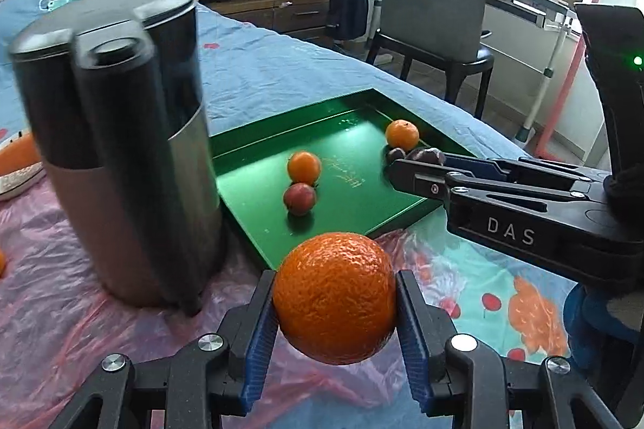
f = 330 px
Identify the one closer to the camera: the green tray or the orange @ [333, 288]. orange
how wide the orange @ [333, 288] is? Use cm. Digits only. 4
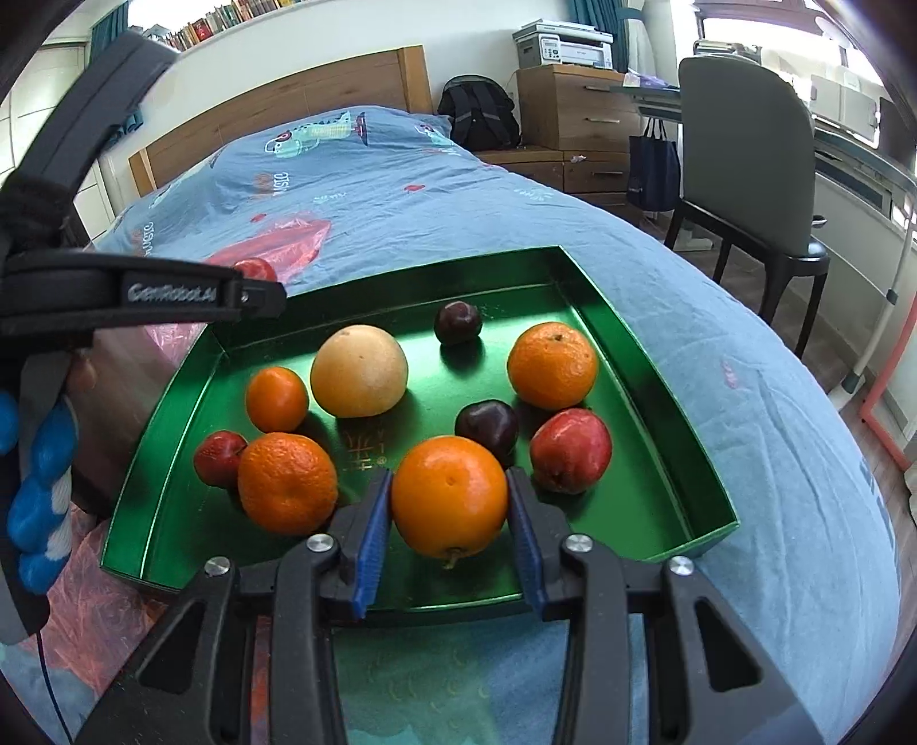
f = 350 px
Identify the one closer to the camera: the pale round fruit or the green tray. green tray
